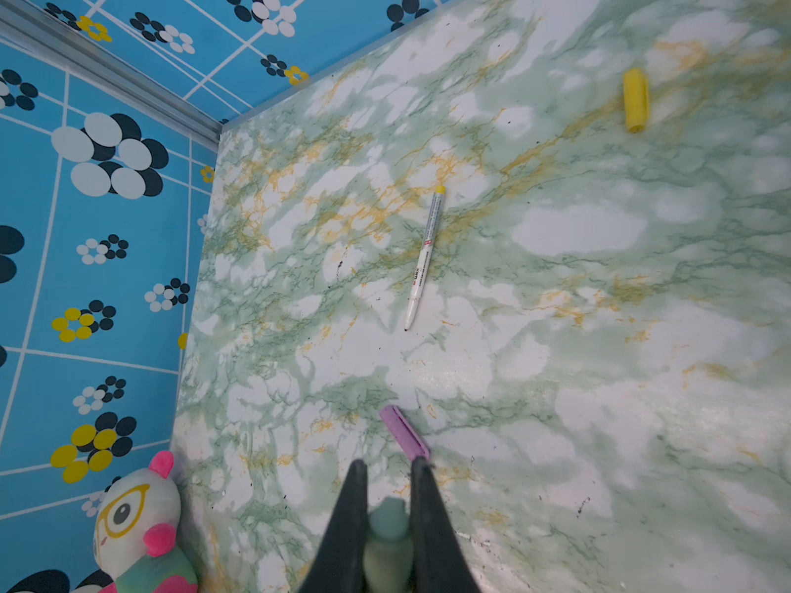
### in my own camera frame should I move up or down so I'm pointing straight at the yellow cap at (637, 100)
up

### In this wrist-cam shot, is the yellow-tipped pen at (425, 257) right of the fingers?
yes

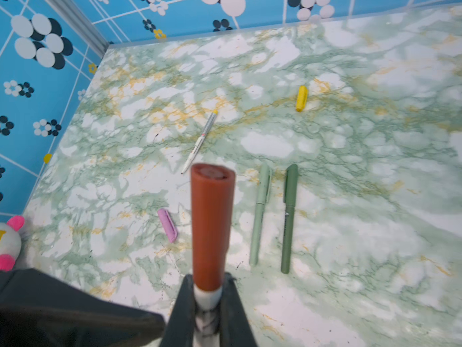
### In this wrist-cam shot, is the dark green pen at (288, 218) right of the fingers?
yes

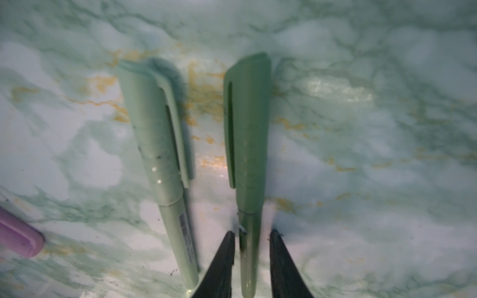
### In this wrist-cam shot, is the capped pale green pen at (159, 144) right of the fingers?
no

